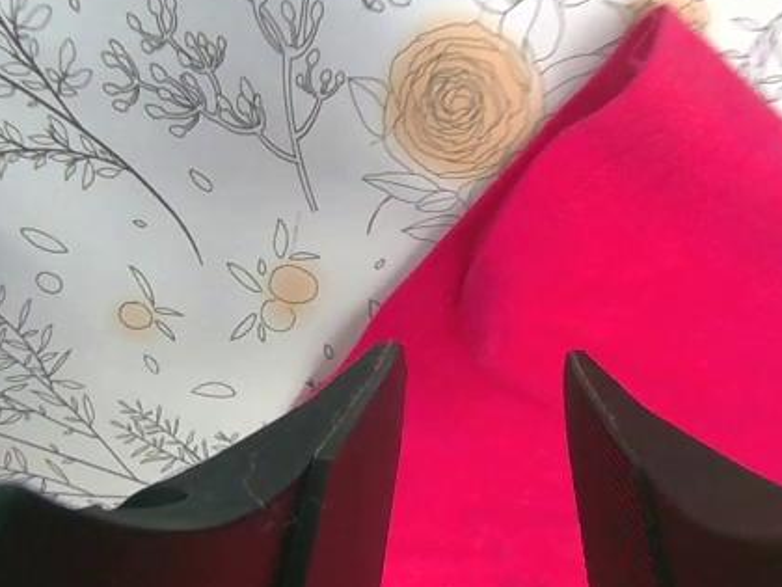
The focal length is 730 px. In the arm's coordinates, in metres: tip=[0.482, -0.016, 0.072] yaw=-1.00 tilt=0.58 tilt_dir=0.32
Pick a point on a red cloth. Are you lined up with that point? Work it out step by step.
Red cloth: at (671, 237)
Going straight down, the gripper lands at: (449, 285)
Error right in the picture ≈ 0.059 m
Error up in the picture ≈ 0.013 m
Picture right, in the arm's axes = (cos(yaw), sin(yaw)) = (cos(-1.00), sin(-1.00)) = (0.540, -0.841)
Picture up, in the arm's axes = (-sin(yaw), cos(yaw)) = (0.841, 0.540)
Move = error right × picture right + error up × picture up = 0.059 × (0.540, -0.841) + 0.013 × (0.841, 0.540) = (0.043, -0.043) m
Goal = tip + move = (0.482, -0.016) + (0.043, -0.043) = (0.525, -0.059) m
Distance to move = √(0.043² + (-0.043)²) = 0.061 m
Lined up (within 0.02 m)? 0.061 ≥ 0.02, so no
